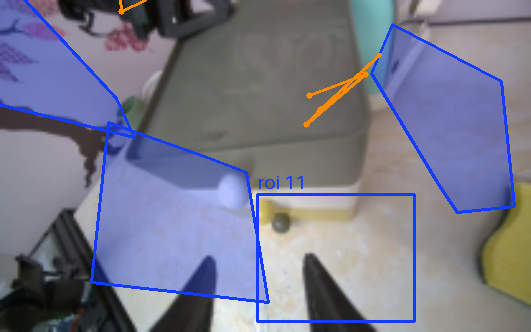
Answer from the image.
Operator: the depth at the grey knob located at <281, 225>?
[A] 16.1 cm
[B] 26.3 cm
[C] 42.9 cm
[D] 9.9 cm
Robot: B
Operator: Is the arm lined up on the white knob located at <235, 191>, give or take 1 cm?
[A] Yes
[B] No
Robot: B
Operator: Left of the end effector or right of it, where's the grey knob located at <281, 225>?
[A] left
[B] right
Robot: B
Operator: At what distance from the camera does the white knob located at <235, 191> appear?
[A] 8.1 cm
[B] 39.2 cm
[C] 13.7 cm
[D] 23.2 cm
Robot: C
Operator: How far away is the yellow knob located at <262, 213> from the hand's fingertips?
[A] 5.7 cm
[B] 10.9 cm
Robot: B
